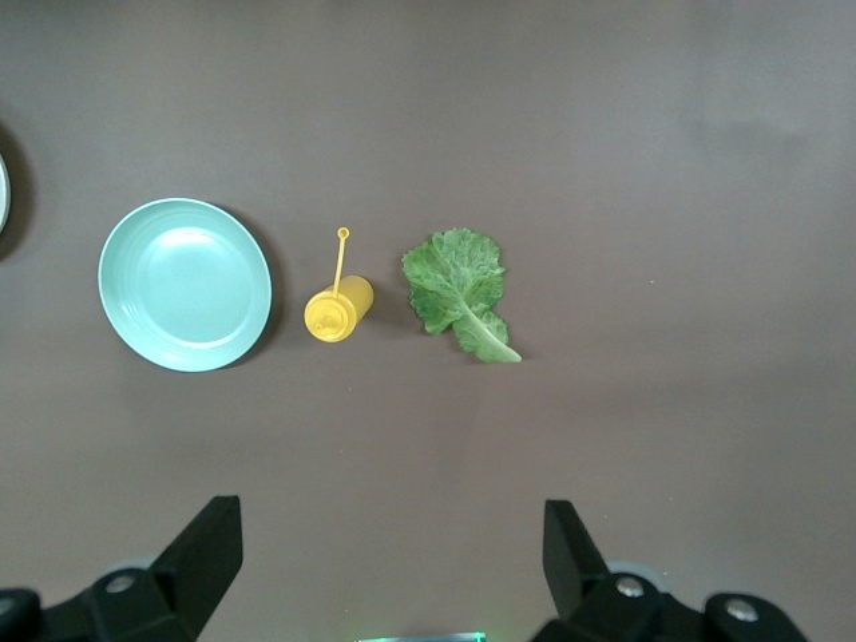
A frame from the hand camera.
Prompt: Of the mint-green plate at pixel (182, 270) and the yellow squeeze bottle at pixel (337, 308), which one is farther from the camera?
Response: mint-green plate

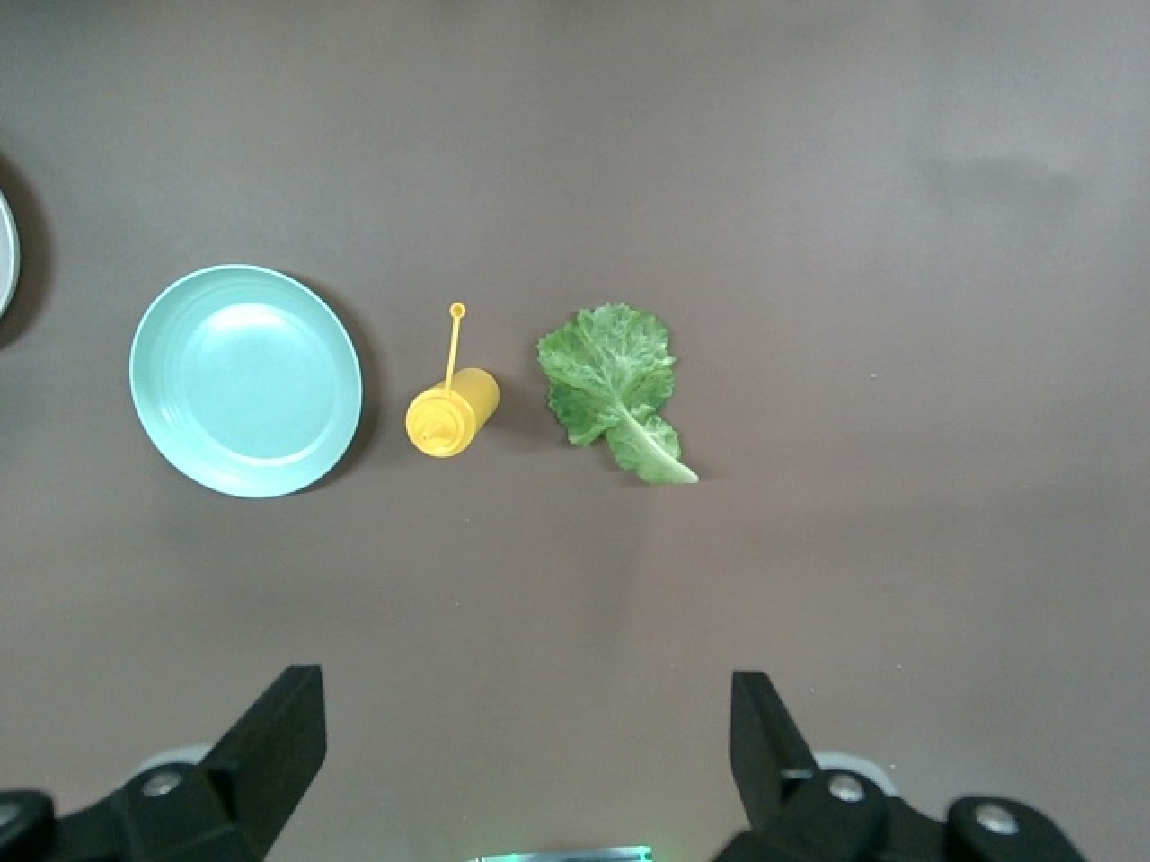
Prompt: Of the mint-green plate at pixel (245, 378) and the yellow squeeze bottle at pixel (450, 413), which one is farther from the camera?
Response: mint-green plate

